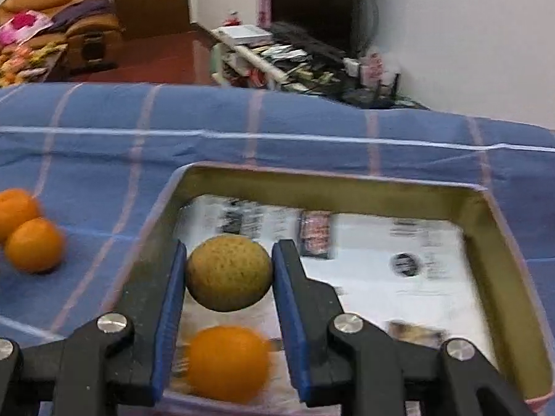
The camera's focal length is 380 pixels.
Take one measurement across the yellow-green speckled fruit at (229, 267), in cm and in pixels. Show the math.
True size ≈ 2.5 cm
Edges: (229, 234), (229, 312)
Apparent size = 312 − 234 = 78 px
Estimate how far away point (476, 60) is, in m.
1.01
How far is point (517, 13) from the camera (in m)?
0.81
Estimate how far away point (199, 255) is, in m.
0.12
